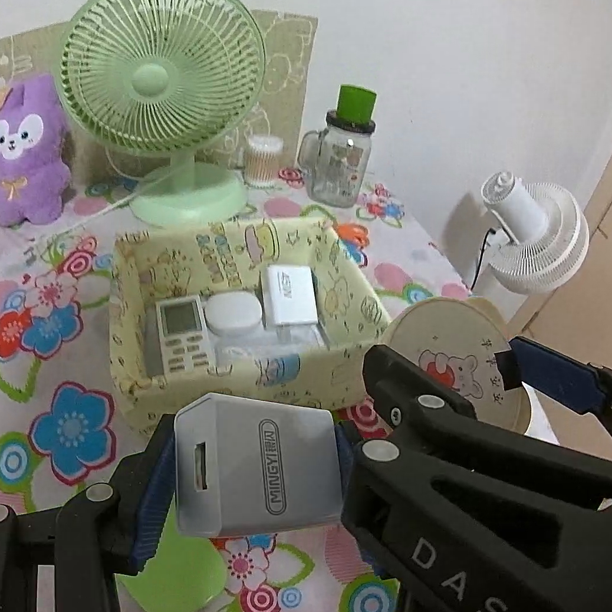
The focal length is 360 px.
Input: If I tell a helper to swap the remote with the adapter, in which direction would they carry the adapter across the image, left or right?
Output: left
Input: If the adapter and the remote swapped places, which one would move rightward in the picture, the adapter or the remote?
Output: the remote
Input: If they were exactly equal in size, which would fill less of the frame: the white charger or the adapter?
Output: the adapter
Input: In a y-up frame laid over the photo, is the y component of the offset vector from the white charger toward the adapter negative or positive?
Output: positive
